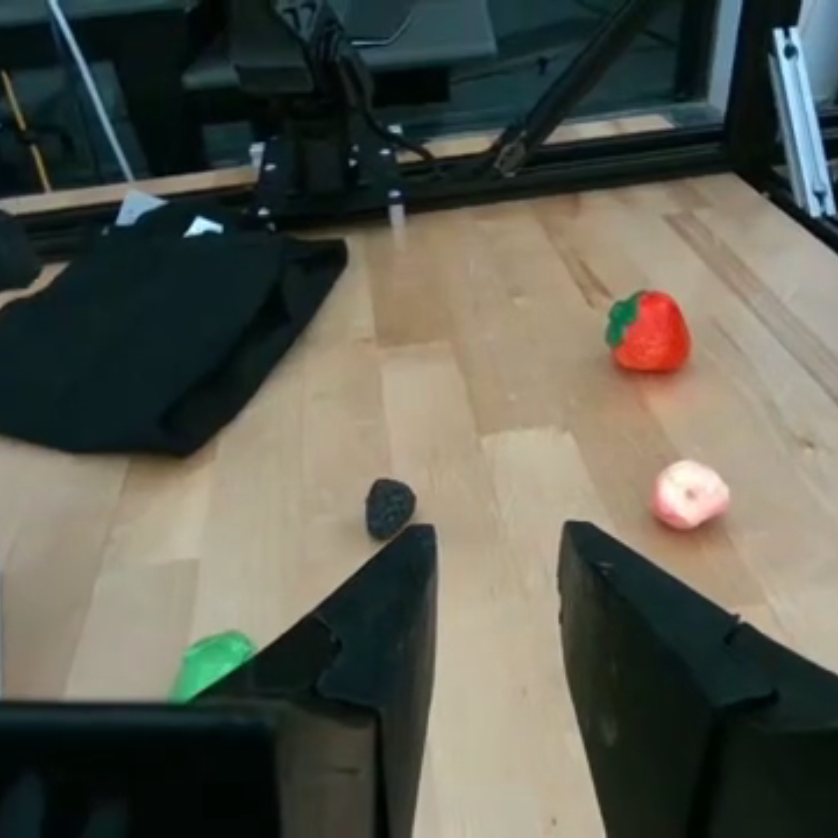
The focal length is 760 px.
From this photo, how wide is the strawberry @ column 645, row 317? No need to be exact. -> Around 4cm.
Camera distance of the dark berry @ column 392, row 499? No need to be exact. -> Around 34cm.
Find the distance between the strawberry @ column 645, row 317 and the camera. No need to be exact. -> Around 41cm.
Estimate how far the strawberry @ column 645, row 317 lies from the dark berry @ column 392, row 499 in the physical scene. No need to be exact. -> Around 18cm.
